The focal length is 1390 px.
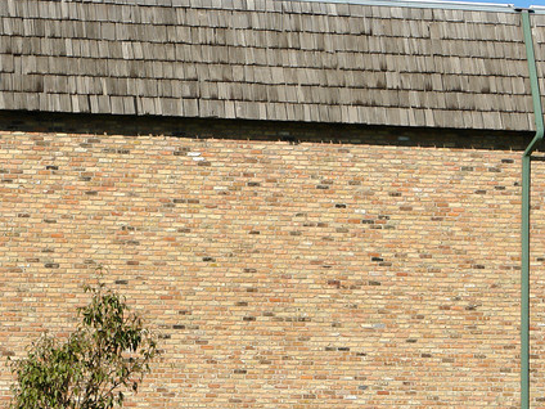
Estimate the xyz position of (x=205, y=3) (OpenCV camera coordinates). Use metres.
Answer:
(-1.25, -3.69, 25.79)

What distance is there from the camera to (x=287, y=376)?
2501 centimetres

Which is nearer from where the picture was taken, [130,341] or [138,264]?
[130,341]

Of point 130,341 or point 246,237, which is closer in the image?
point 130,341

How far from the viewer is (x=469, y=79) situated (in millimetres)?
26412

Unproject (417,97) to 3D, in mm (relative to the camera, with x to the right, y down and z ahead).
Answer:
(2623, -1954, 25971)

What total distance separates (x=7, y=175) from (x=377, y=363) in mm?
7475

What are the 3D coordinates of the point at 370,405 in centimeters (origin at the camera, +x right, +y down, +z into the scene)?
(177, 365, 2540)

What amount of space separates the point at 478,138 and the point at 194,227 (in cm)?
564

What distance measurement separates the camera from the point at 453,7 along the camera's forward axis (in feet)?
88.9

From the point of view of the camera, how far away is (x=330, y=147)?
84.0 ft

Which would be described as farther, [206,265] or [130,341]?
[206,265]

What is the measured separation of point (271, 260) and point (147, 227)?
2352mm

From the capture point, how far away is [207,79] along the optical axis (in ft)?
82.0

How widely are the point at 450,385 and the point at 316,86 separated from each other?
235 inches

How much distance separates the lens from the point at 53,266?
24051 millimetres

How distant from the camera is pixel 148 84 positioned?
24.6 metres

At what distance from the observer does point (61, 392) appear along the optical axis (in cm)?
1423

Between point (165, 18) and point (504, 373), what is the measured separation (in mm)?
8990

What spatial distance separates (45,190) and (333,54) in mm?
5907

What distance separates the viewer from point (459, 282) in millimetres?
26012
